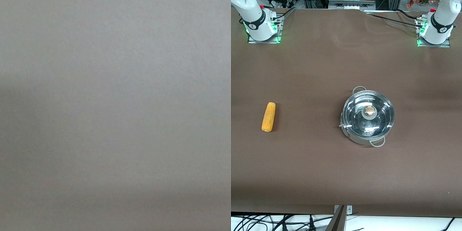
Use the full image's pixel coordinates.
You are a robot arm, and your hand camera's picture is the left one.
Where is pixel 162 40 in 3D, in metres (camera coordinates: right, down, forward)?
(0.066, -0.105, 0.575)

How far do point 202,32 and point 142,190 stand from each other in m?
0.241

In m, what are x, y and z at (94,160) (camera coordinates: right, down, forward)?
(-0.030, 0.065, 0.603)

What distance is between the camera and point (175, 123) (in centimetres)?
57.6

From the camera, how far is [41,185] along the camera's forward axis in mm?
622

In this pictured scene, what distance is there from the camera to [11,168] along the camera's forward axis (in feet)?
2.068

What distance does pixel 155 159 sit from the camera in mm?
584

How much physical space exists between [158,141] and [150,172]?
0.047m

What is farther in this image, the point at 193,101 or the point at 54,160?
the point at 54,160

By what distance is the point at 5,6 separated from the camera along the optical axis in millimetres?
619

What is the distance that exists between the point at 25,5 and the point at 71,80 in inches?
4.85

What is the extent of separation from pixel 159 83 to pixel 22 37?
0.206m

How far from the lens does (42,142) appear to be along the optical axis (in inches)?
24.35

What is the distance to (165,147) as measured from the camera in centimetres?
58.1

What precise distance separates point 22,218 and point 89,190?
0.368ft

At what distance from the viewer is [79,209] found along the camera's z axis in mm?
612

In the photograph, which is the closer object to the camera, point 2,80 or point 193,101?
point 193,101

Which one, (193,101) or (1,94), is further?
(1,94)

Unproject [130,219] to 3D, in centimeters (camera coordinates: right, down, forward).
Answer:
(2.3, 15.4, 59.6)

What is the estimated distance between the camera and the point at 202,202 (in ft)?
1.882
